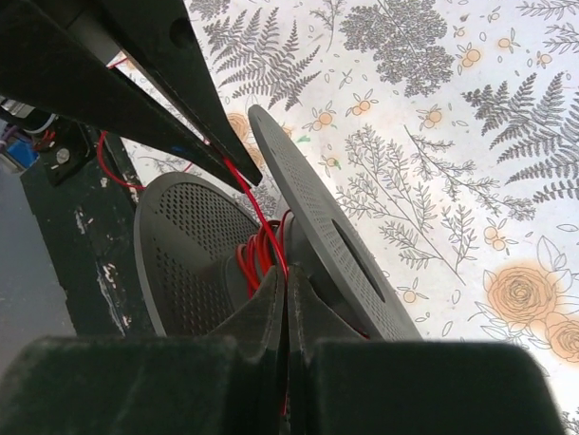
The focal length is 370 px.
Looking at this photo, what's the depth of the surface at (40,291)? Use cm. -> That's 43 cm.
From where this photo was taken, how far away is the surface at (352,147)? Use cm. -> The camera is 33 cm from the surface at (352,147).
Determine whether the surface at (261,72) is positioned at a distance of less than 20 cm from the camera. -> no
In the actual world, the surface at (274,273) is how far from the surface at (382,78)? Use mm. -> Looks like 264 mm.
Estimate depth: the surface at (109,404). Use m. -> Looks like 0.03 m.
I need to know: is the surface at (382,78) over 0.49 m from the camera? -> no
